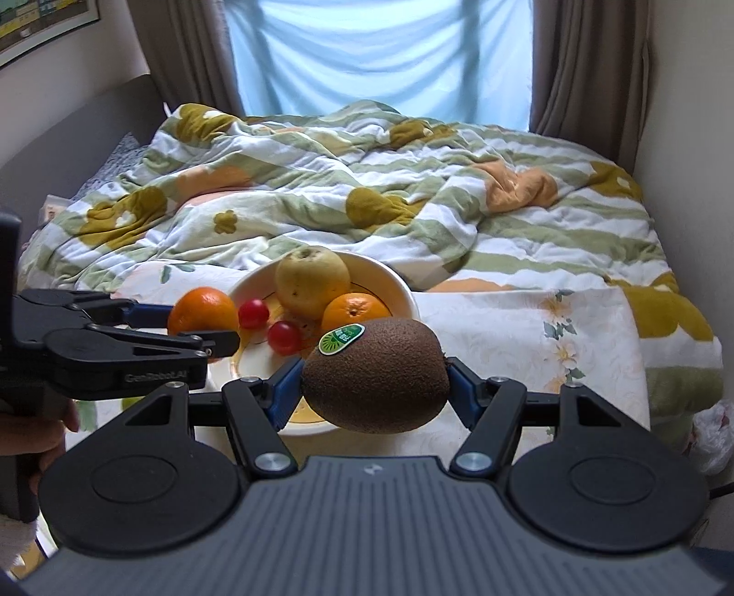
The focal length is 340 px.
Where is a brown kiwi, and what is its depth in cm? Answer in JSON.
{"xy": [386, 383], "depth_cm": 10.7}
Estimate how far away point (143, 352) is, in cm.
14.1
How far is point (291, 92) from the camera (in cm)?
136.6
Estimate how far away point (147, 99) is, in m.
1.192
